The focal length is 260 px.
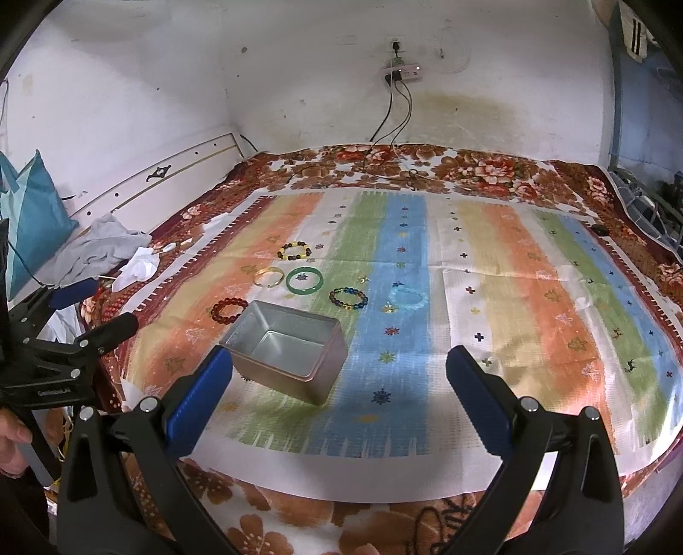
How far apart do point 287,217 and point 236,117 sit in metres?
1.026

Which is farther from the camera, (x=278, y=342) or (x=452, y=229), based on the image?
(x=452, y=229)

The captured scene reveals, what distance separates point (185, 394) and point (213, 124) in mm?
1544

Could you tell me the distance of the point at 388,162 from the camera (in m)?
1.091

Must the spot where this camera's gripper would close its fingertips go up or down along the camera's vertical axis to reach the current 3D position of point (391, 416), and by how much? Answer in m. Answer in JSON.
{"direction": "down", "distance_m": 0.106}

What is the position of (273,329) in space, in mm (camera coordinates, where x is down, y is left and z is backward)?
(84, 108, -400)

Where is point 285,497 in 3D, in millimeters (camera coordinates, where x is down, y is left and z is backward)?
(204, 51, -173)

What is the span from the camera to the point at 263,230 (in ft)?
2.364

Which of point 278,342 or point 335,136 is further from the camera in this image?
point 335,136

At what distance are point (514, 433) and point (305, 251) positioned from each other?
57.9cm

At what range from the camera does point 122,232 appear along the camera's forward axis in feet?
2.215

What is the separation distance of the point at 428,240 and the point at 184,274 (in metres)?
0.605

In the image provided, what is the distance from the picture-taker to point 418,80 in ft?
3.037

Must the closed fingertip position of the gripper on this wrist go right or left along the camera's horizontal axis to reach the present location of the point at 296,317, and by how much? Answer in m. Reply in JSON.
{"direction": "left", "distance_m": 0.062}

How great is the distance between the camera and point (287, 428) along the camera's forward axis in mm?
251

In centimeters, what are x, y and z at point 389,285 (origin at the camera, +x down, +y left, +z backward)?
(1.8, -8.9, -48.5)

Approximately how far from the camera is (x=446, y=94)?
924 mm

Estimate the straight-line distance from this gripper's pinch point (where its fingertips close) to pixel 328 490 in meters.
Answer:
0.155

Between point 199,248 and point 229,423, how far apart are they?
559mm

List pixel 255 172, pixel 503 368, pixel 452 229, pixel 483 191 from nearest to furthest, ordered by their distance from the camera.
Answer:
pixel 503 368 → pixel 452 229 → pixel 483 191 → pixel 255 172

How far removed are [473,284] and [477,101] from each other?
3.284 feet

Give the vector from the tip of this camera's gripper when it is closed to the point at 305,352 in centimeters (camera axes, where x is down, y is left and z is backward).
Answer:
(7.5, 5.4, -24.0)

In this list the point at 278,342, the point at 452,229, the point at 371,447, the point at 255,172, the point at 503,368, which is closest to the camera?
the point at 371,447

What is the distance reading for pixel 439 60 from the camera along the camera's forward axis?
82.6 cm

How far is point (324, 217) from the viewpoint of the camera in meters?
0.738

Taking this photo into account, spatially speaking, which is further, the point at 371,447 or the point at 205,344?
the point at 205,344

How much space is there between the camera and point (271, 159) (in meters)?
1.263
